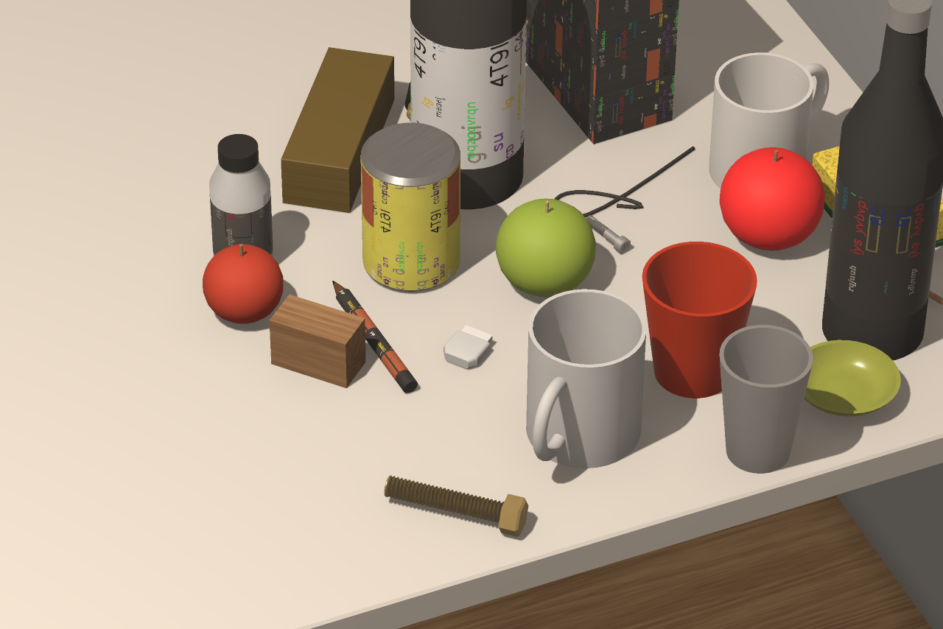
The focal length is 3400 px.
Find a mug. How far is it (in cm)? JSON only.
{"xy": [585, 378], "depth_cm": 236.3}
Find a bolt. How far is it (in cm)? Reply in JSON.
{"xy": [609, 235], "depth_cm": 259.9}
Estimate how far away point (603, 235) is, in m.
2.603
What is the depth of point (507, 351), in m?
2.512
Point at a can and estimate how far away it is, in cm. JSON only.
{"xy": [410, 206], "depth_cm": 250.2}
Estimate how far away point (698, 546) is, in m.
3.502
